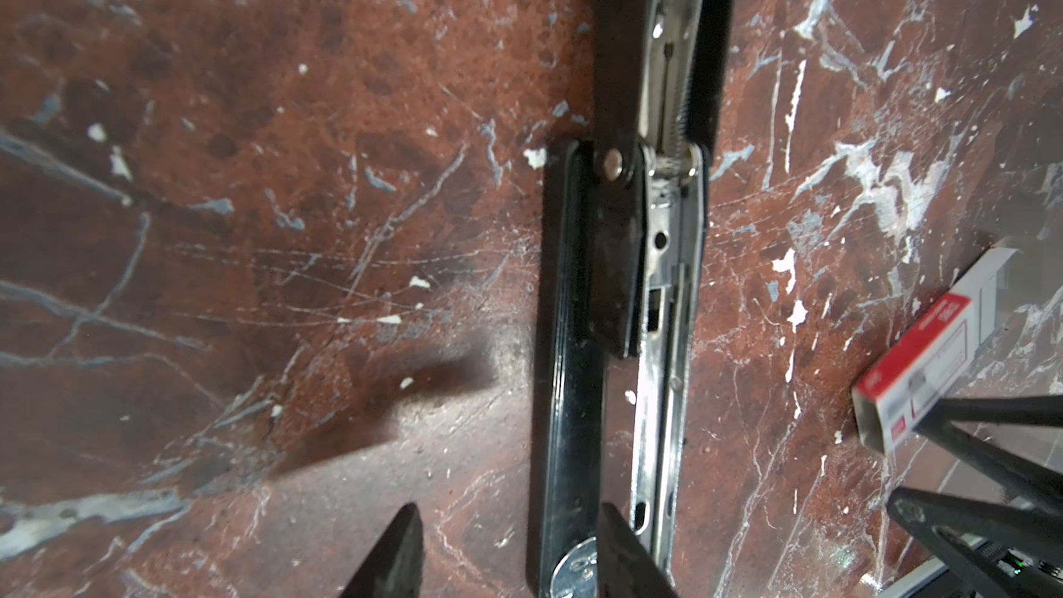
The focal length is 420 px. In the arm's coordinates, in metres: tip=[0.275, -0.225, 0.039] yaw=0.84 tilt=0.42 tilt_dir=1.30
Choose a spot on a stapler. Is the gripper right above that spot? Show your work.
Stapler: pixel (564, 372)
Spot straight below the gripper: (463, 447)
Offset right in the image: about 0.028 m
Offset up in the image: about 0.021 m
Image right, in the arm's axes = (cos(yaw), sin(yaw)) = (cos(0.84), sin(0.84)) = (0.667, 0.745)
Image up, in the arm's axes = (-sin(yaw), cos(yaw)) = (-0.745, 0.667)
Move = offset right * image right + offset up * image up = 0.028 * (0.667, 0.745) + 0.021 * (-0.745, 0.667) = (0.003, 0.035) m
Goal = tip + move = (0.275, -0.225) + (0.003, 0.035) = (0.278, -0.190) m
Distance to move = sqrt(0.003^2 + 0.035^2) = 0.035 m
Lined up (within 0.02 m)? 0.035 >= 0.02, so no
